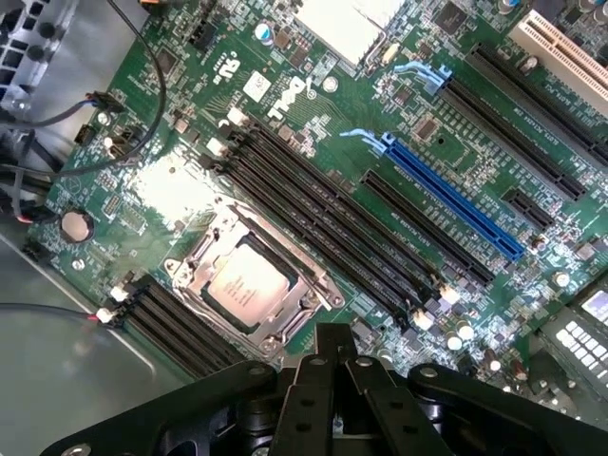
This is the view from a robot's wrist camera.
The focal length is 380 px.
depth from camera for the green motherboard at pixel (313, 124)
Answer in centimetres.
It's 20.9 centimetres away.
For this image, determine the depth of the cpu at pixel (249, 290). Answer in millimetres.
The cpu at pixel (249, 290) sits about 229 millimetres away.
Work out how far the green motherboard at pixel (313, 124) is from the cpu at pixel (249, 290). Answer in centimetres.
Just about 10.5 centimetres.
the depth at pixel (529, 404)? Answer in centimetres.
I'd say 8.6 centimetres.
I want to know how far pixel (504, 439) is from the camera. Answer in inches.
Roughly 3.3 inches.
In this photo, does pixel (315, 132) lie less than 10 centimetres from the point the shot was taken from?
No.
